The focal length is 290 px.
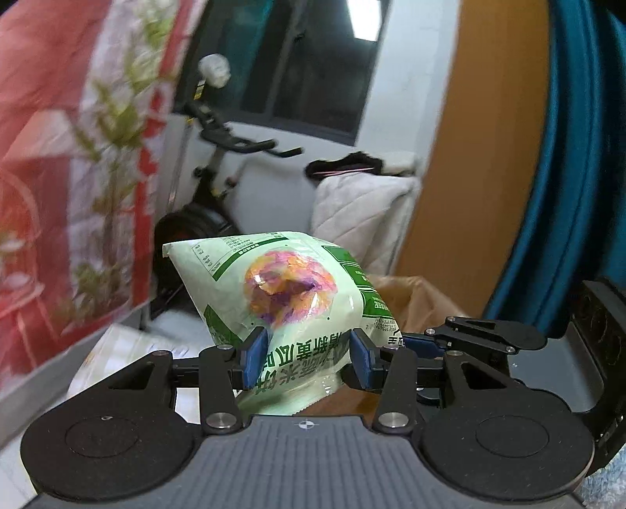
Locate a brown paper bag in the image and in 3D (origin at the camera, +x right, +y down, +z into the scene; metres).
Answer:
(415, 298), at (0.176, 0.060, 0.458)

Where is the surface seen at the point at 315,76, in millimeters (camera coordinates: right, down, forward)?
(34, -919, 1239)

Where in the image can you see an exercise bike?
[219,157]

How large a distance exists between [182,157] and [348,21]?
1.113 metres

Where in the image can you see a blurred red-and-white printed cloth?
(59, 157)

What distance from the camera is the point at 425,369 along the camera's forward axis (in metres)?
0.087

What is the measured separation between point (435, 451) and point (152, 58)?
3.348 ft

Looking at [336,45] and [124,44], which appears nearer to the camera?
[124,44]

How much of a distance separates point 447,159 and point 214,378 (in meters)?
0.748

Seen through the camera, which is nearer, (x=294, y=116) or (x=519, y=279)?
(x=519, y=279)

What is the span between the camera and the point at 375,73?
111.0cm

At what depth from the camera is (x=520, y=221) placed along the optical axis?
24.46 inches

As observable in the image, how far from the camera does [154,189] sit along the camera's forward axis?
898 mm

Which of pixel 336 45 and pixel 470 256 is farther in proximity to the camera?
pixel 336 45

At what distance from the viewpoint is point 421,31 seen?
98.4 cm

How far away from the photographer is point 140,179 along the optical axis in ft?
2.655

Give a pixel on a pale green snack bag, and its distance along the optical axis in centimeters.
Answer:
(290, 282), 14.6 centimeters

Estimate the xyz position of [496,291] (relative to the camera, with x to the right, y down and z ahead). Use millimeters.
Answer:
(516, 83, 678)

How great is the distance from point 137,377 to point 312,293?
9.0 centimetres

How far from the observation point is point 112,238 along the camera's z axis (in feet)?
2.486

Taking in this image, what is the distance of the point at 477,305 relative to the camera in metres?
0.718
